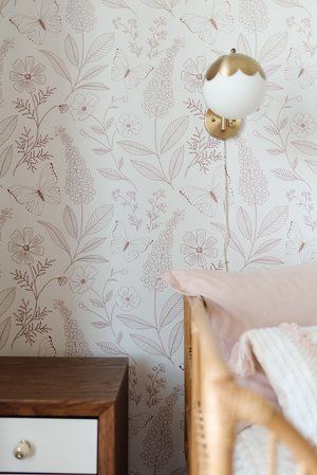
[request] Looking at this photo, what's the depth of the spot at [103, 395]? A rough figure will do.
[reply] 2.4 m
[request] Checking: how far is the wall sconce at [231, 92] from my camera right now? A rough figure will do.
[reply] 2.5 m
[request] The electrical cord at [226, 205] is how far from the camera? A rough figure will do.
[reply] 2.9 m
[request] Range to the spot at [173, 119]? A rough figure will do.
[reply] 2.8 m
